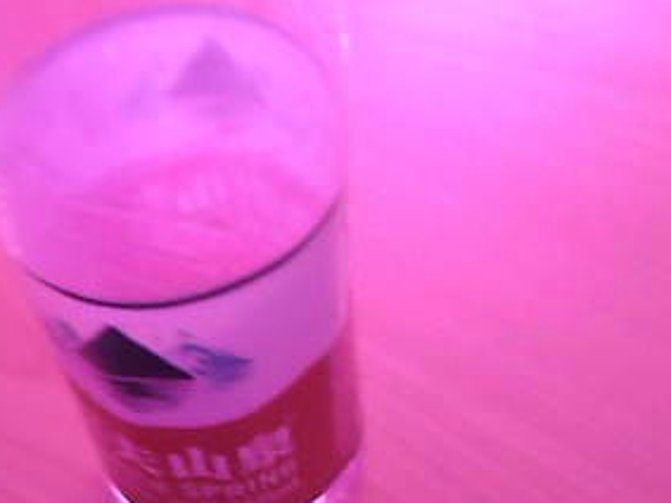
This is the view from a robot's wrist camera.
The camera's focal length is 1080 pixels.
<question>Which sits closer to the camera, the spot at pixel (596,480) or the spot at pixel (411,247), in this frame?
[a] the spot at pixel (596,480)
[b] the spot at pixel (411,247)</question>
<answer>a</answer>
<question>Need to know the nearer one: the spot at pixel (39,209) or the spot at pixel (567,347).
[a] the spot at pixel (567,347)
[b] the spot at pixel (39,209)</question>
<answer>b</answer>
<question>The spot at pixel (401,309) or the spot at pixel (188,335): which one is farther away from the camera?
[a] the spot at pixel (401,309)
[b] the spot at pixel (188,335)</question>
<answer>a</answer>
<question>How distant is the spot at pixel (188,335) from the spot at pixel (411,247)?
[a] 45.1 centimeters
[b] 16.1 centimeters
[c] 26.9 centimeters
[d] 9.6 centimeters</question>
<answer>b</answer>
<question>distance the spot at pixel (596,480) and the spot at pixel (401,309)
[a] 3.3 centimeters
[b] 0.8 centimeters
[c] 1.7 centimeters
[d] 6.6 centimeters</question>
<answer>d</answer>
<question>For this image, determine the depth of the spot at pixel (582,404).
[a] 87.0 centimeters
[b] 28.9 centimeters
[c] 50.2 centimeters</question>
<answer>b</answer>
